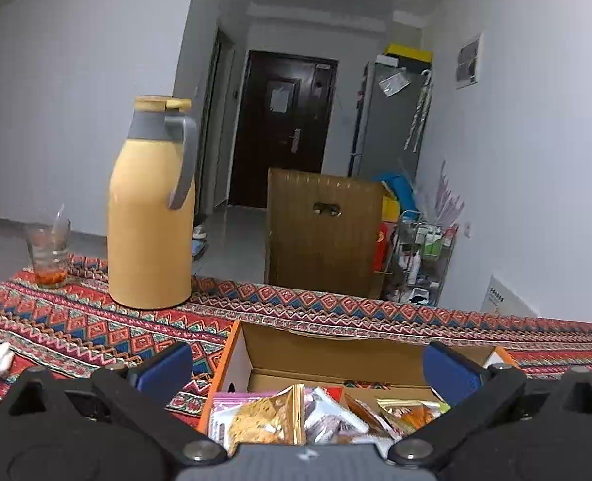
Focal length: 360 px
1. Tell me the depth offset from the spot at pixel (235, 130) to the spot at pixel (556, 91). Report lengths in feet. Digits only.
-11.8
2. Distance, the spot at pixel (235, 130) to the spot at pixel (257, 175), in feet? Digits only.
2.2
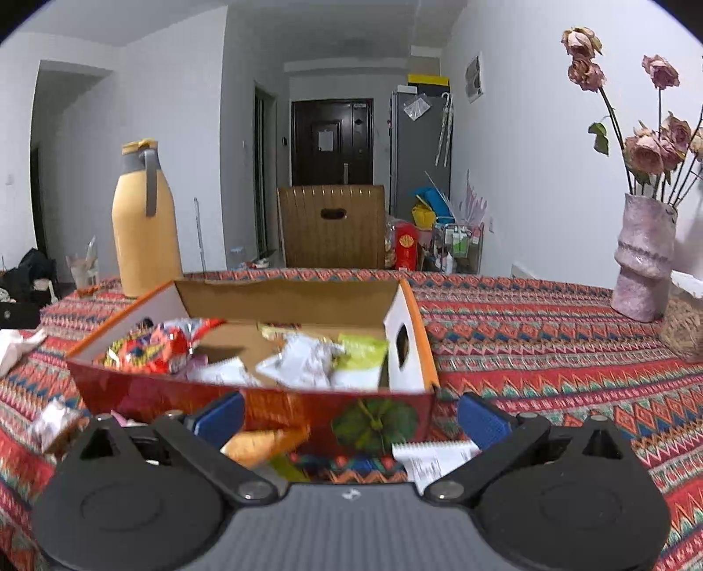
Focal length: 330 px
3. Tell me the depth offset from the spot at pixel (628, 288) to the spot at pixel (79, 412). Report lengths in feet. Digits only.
-0.7
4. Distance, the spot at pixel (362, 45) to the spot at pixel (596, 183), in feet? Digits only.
12.9
